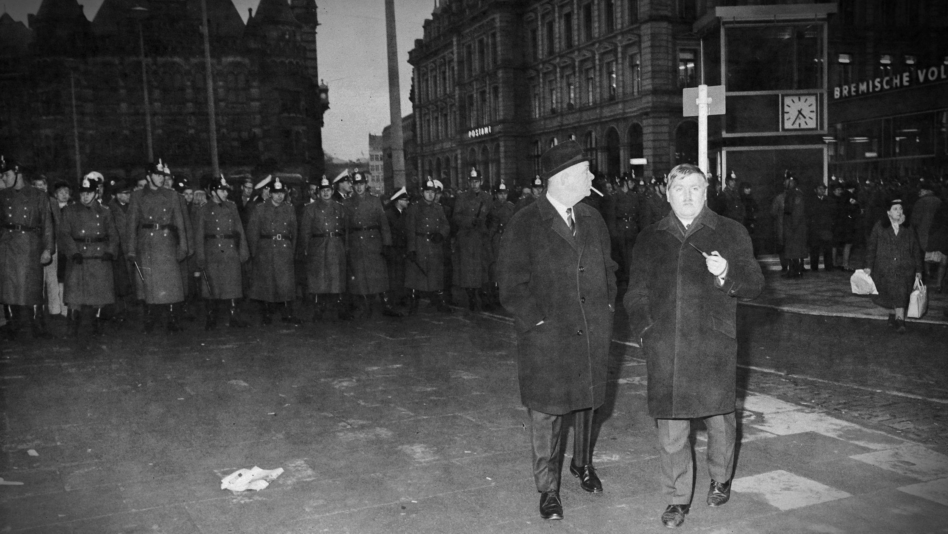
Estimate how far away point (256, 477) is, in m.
5.109
